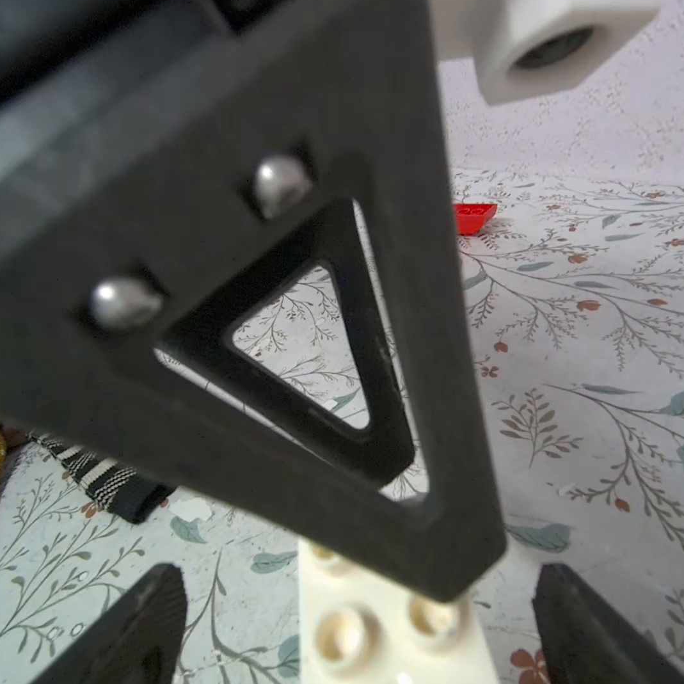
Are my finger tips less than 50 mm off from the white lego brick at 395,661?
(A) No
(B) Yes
(B) Yes
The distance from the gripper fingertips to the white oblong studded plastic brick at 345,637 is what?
0.019 m
